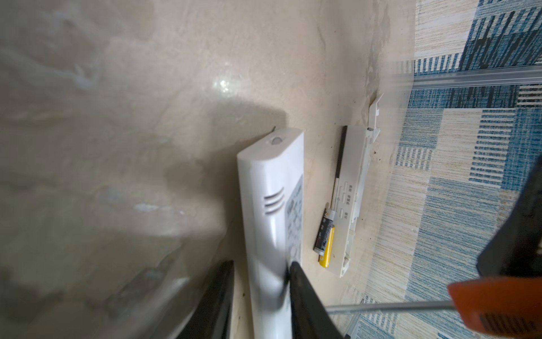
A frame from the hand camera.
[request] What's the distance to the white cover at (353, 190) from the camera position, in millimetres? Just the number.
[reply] 189
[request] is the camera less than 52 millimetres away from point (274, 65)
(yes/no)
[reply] No
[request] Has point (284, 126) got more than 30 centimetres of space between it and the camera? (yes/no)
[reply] No
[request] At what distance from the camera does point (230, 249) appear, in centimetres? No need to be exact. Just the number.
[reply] 10
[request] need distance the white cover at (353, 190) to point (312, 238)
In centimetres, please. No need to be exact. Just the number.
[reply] 6
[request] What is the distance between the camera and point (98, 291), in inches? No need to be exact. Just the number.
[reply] 2
